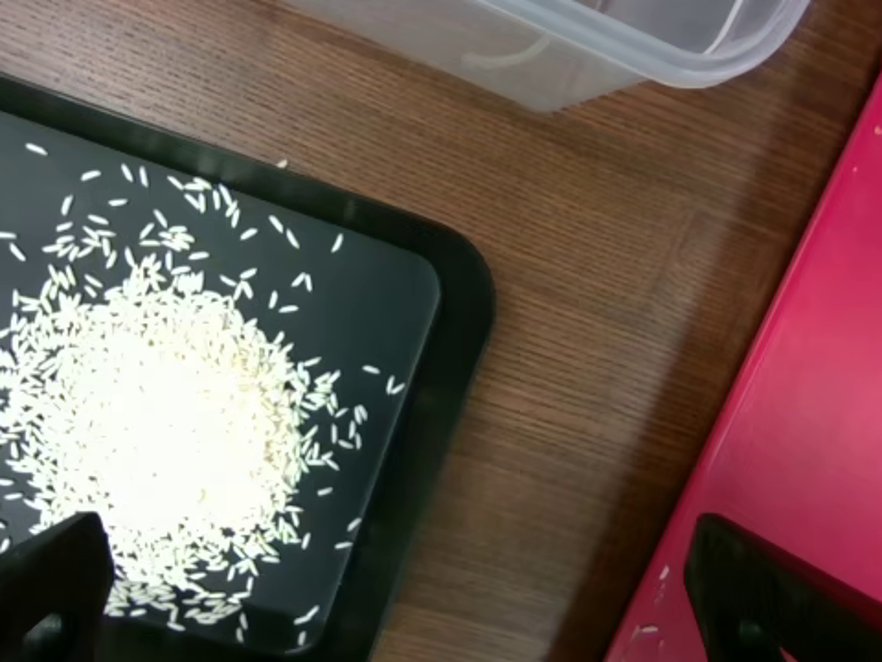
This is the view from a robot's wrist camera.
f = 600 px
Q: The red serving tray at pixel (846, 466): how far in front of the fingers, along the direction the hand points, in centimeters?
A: Looks like 12.4 cm.
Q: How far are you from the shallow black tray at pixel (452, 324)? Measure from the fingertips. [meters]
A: 0.126 m, roughly.
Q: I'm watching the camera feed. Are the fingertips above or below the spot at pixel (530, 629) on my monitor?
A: In the picture, the fingertips are above the spot at pixel (530, 629).
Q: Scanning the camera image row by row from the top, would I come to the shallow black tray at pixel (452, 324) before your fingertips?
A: Yes.
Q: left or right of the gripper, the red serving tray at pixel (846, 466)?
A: Right, that's it.
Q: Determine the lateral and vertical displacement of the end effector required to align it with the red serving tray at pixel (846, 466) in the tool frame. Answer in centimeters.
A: The gripper should go 18.3 cm right and 8.4 cm down.
